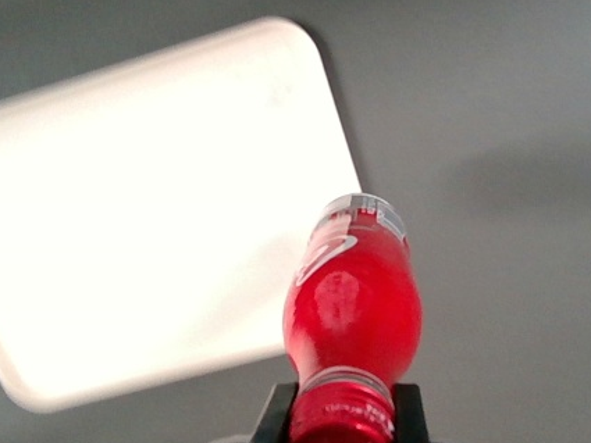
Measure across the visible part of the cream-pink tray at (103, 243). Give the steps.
Actual size ≈ 27.7 cm
Opposite edges: (97, 72), (192, 376)
Size in pixels = √((192 − 97)² + (376 − 72)²) = 318 px
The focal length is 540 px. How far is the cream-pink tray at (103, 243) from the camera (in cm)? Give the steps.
Distance from the camera = focal length × actual size ÷ size in pixels = 540 × 27.7 ÷ 318 = 47.0 cm
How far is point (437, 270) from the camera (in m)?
0.466
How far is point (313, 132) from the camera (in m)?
0.429
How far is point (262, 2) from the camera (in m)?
0.402
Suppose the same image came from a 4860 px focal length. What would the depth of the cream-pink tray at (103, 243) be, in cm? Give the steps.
Distance from the camera = focal length × actual size ÷ size in pixels = 4860 × 27.7 ÷ 318 = 423.3 cm
